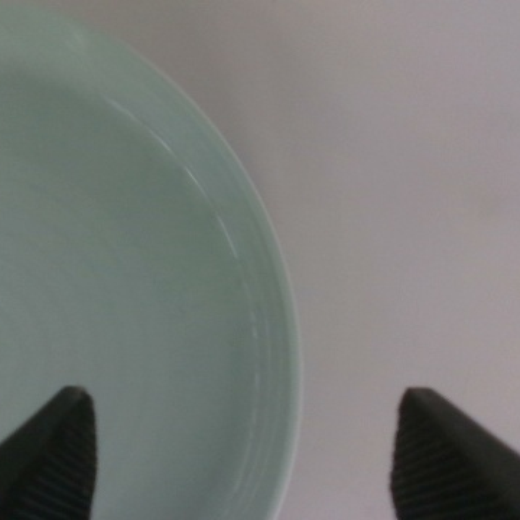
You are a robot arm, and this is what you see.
Taken left-right from the claw, the green bowl at pixel [12, 247] is located 2.4 inches left.
The fingertips would come level with the green bowl at pixel [12, 247] after a forward move of 2.9 inches.
According to the wrist camera, the green bowl at pixel [12, 247] sits relative to the claw's center line at 0.5 inches up.
